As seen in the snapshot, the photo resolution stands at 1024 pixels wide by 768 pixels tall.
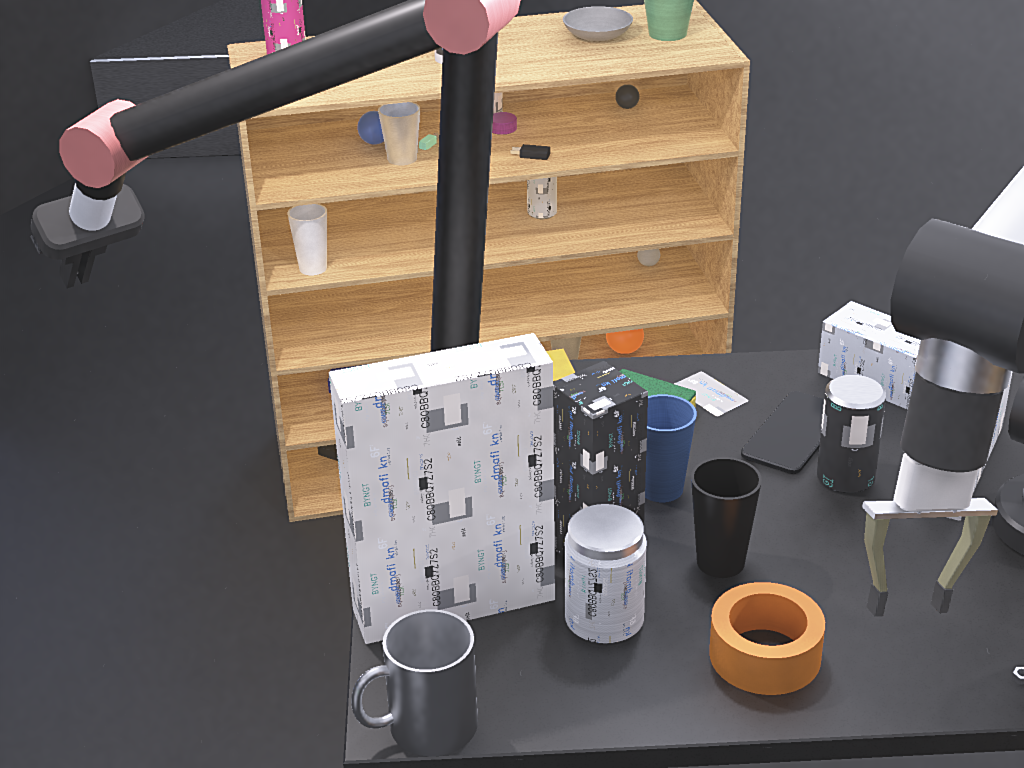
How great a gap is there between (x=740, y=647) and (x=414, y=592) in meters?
0.326

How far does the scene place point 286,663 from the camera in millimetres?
2572

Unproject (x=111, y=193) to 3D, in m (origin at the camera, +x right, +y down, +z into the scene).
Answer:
(-0.412, -0.196, 1.629)

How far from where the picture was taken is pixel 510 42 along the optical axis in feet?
8.732

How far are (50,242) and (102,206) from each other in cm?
7.4

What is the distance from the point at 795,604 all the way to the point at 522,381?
35.8cm

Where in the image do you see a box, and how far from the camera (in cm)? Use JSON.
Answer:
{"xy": [598, 444], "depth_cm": 157.9}

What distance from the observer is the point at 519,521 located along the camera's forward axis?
1577mm

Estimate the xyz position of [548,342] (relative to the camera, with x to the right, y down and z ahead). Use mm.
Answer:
(70, -80, 3058)

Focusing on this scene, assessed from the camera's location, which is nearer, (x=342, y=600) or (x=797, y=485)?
(x=797, y=485)

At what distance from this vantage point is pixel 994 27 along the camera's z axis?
4.832 m

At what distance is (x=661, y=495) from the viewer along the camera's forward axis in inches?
69.97

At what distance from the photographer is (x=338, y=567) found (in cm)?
277.0

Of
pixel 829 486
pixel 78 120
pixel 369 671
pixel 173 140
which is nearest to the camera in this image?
pixel 369 671

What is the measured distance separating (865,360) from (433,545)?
2.169 feet

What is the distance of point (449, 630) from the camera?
148.7 cm

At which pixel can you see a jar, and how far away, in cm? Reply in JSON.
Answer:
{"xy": [605, 573], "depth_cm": 153.6}

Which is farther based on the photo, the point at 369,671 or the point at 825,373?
the point at 825,373

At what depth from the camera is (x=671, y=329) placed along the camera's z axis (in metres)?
3.088
